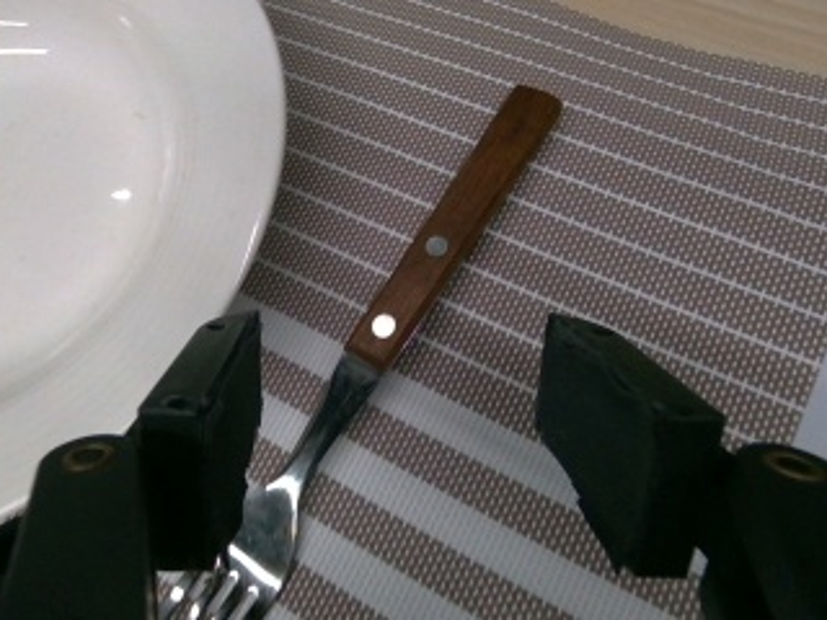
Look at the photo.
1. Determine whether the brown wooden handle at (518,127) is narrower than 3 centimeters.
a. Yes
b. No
a. Yes
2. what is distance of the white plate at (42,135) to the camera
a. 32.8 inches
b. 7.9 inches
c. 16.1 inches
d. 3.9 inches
b. 7.9 inches
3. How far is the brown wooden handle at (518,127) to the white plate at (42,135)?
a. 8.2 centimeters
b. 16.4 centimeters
b. 16.4 centimeters
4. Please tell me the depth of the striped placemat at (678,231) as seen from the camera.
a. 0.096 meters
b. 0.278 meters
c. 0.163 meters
c. 0.163 meters
